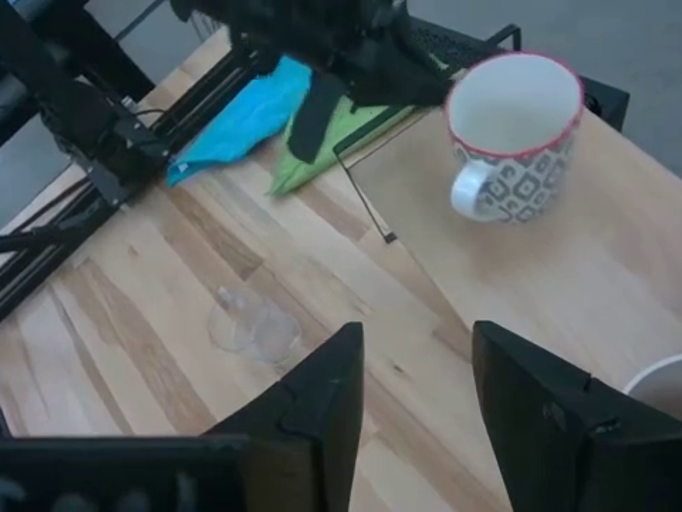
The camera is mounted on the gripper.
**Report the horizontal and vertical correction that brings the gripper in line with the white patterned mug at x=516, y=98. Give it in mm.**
right 86 / up 48

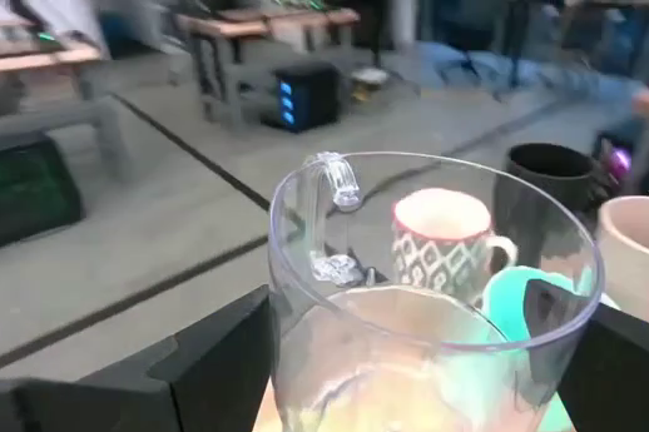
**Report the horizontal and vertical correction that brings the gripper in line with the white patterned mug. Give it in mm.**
right 14 / up 11

